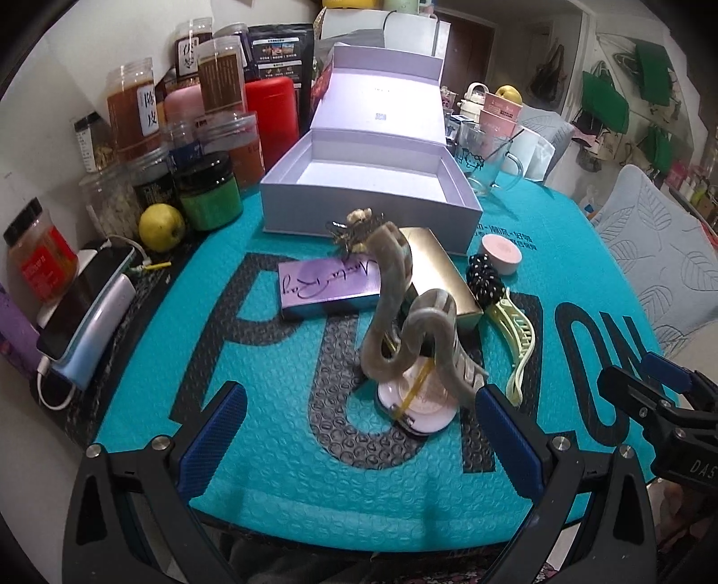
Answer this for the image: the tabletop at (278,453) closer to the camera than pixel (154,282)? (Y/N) Y
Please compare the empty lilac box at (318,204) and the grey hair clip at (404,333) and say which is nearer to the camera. the grey hair clip
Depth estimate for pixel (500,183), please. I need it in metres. 0.440 m
